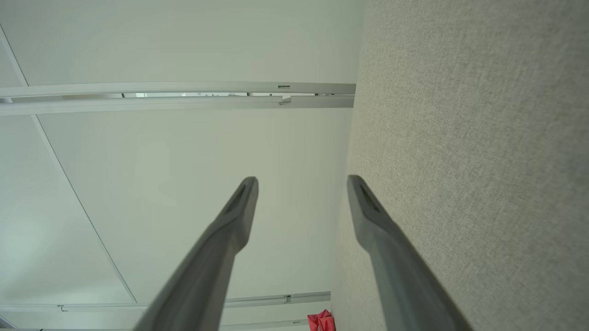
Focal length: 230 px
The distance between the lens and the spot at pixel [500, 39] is 0.128 m.
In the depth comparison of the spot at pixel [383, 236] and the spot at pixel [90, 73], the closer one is the spot at pixel [383, 236].
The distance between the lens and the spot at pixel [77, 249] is 0.931 m.
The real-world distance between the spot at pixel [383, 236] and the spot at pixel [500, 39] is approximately 0.145 m.
